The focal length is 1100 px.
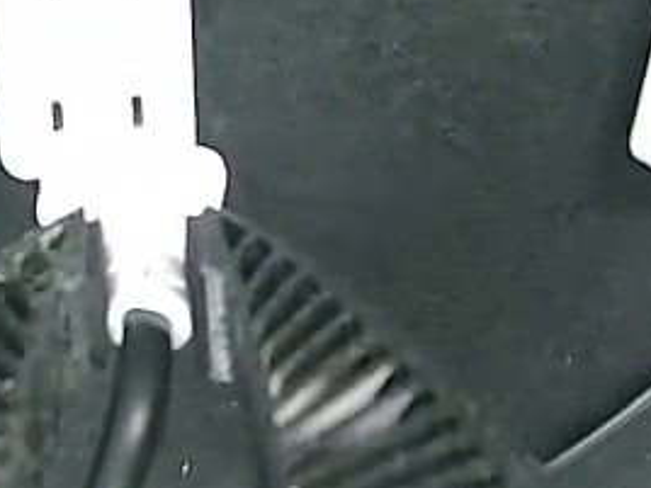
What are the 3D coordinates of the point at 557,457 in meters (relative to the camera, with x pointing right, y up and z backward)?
(0.048, -0.044, -0.246)

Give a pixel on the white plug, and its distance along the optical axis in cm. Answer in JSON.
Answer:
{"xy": [151, 292], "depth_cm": 13.1}

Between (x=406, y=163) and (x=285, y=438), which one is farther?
(x=406, y=163)

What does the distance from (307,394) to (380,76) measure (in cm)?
9.8

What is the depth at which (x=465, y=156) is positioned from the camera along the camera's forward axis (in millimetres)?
205

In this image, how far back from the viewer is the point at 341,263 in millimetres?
208

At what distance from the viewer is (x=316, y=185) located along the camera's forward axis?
0.20m

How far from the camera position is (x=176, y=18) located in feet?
0.50

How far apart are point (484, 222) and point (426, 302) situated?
0.02 meters

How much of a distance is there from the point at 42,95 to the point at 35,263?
0.126 ft

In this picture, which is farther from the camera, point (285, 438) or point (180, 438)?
point (180, 438)

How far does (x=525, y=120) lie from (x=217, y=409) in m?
0.08

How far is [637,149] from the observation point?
208 millimetres

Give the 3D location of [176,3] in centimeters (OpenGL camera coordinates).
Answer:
(-2.1, 3.4, -15.2)

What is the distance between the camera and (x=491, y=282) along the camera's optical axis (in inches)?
8.67

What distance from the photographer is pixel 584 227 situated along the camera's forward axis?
0.22m

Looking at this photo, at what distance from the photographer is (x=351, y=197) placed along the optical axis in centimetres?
20.2
